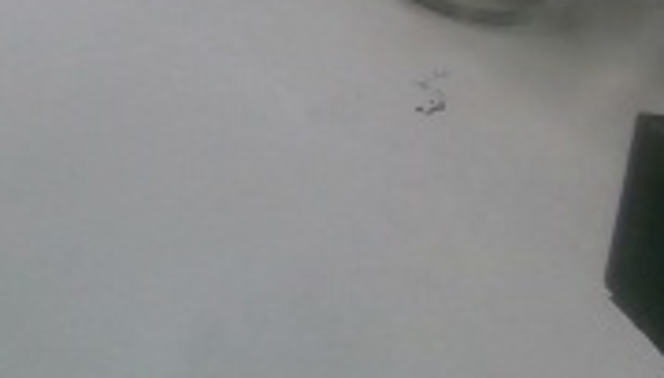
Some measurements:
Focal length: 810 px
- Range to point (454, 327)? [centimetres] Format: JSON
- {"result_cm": 19.8}
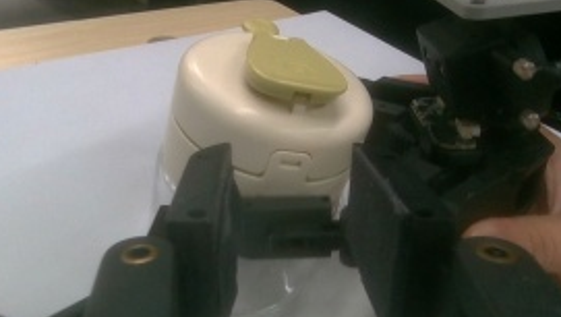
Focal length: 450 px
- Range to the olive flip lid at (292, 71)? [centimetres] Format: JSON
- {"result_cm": 15.3}
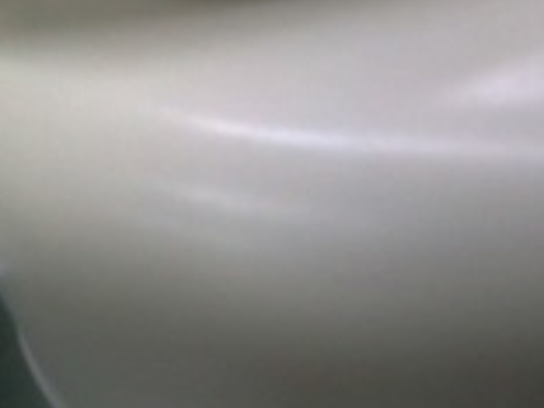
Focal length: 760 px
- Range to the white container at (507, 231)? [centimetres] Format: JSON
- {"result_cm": 3.6}
